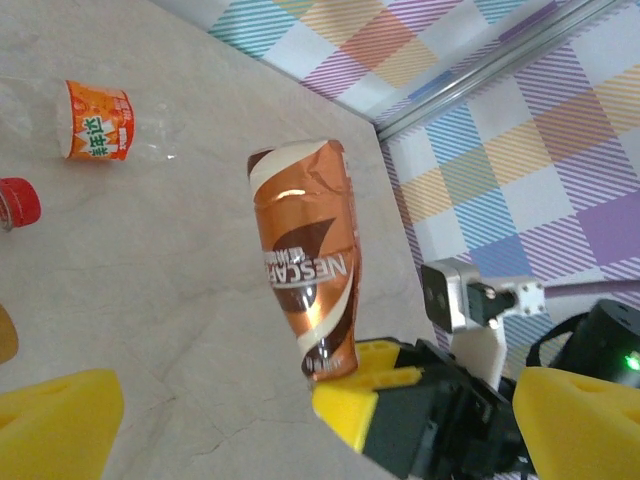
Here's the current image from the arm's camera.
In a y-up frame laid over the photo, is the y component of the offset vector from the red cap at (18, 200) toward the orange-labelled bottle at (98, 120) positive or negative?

positive

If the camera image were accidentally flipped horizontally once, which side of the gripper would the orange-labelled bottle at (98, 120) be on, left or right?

right

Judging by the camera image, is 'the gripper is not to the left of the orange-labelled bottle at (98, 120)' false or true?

true

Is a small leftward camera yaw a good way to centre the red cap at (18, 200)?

yes

